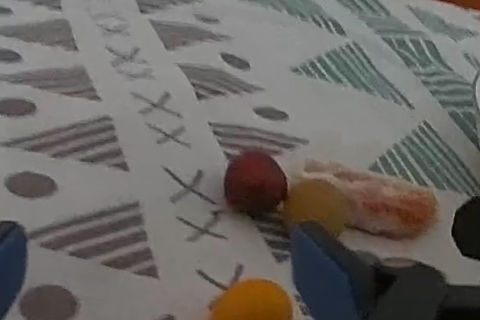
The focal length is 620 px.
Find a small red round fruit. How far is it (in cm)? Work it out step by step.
Position in the image: (254, 178)
Endpoints: (224, 183), (287, 183)
Size in the image = 287 - 224 = 63 px
True size: about 2.4 cm
Distance from the camera = focal length * true size / size in the image = 620 * 2.4 / 63 = 23.6 cm
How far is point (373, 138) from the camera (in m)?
0.303
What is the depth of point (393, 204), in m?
0.238
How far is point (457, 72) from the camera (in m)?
0.410
